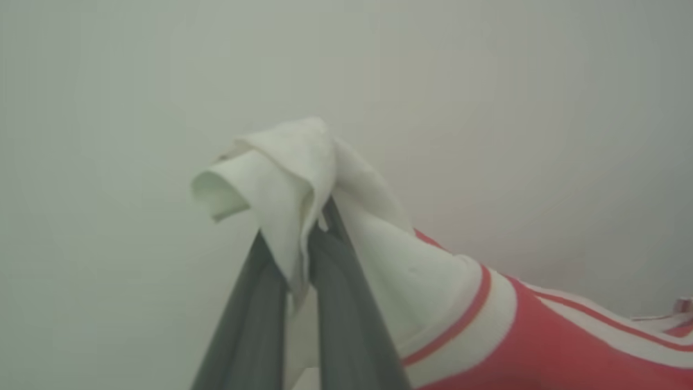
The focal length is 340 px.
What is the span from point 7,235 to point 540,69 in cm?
48.5

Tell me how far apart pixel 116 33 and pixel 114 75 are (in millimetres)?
31

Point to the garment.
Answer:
[569,354]

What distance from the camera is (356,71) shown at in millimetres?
269

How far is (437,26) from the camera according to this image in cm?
26.9

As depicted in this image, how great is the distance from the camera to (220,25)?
0.24 meters

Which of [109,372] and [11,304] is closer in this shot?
[11,304]

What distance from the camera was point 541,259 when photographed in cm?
35.5

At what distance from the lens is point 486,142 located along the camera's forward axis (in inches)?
12.08

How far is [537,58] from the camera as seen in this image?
29.2 cm

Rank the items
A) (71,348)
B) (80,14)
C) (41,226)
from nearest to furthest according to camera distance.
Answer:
(80,14) < (41,226) < (71,348)

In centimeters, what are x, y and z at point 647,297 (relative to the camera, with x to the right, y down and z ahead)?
(32.9, 11.2, 39.6)

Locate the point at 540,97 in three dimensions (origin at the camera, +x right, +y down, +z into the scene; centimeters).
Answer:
(16.9, -8.6, 30.3)

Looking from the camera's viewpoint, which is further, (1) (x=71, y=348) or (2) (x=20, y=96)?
(1) (x=71, y=348)

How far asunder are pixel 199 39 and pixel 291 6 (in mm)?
75

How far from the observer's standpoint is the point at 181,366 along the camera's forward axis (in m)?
0.34

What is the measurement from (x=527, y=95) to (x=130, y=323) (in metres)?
0.42

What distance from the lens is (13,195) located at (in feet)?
0.84
